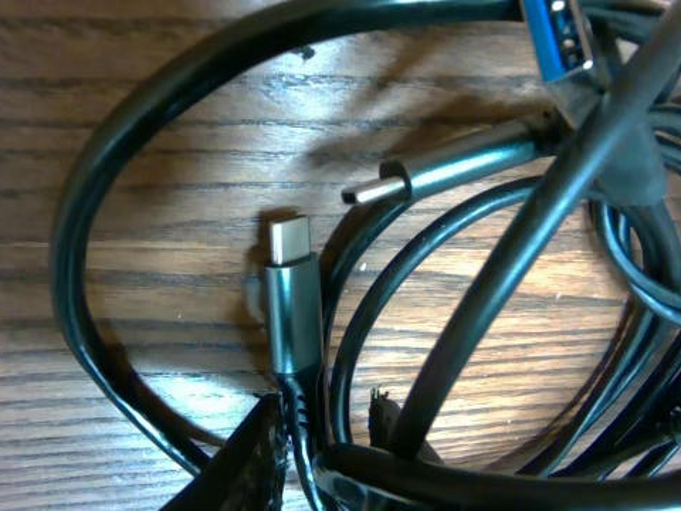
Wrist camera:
How much further away from here is the surface at (256,280) than the surface at (240,23)? 0.020 m
Estimate depth: the surface at (161,102). 0.068 m
Tell me how far into the scene the surface at (190,161) sits, measured from the camera. 0.075 m
